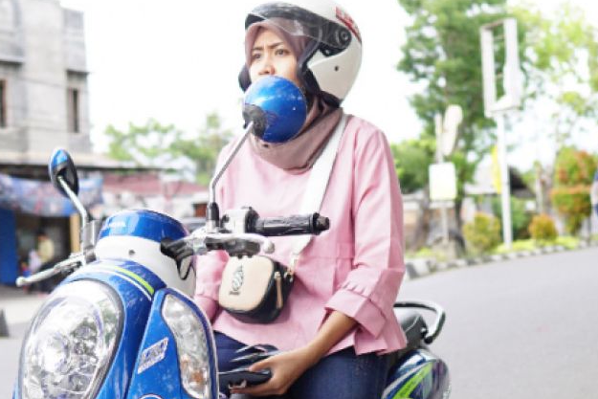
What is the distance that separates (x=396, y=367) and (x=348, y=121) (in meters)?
0.68

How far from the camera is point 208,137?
55462 mm

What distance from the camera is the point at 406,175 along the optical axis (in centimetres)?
3341

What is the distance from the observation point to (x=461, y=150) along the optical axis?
34.3 meters

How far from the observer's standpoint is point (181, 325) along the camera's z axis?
1.61 metres

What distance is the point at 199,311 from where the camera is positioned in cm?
167

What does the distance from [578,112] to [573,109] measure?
0.27 meters

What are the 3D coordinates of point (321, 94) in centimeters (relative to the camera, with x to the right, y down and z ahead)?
(5, -26, 232)

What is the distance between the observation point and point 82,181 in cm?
1929

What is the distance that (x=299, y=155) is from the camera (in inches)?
92.4

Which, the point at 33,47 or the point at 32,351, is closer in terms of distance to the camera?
the point at 32,351

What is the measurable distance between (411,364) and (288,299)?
483mm

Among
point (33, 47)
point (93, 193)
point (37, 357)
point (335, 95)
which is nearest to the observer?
point (37, 357)

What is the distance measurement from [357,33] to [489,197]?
122ft

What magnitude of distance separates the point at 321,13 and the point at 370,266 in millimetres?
619

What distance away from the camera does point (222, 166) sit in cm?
205

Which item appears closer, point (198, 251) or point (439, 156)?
point (198, 251)

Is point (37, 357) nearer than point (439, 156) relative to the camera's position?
Yes

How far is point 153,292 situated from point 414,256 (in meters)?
19.6

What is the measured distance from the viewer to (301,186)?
2.34 m

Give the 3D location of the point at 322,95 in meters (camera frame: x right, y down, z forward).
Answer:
(0.06, -0.26, 2.32)

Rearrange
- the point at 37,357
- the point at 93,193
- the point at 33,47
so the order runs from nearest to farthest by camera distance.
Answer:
the point at 37,357 → the point at 93,193 → the point at 33,47

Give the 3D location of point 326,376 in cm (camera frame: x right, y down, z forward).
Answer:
(6, 41, 213)
